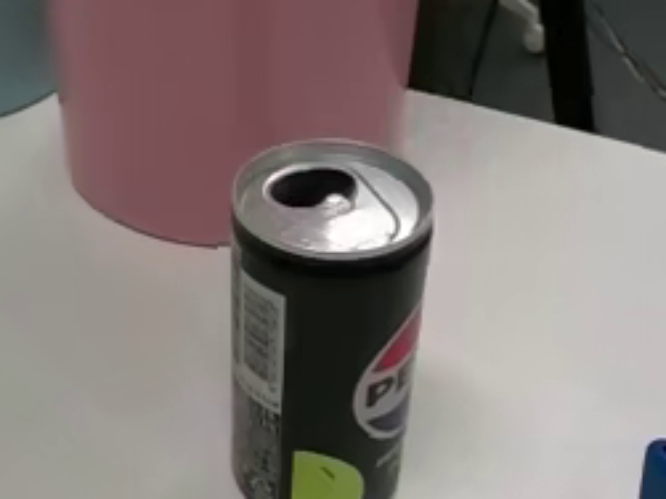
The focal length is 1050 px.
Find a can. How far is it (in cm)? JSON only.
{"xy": [327, 266], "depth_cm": 25.0}
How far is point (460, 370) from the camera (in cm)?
36.2
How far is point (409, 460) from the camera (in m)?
0.33
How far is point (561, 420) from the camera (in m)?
0.34
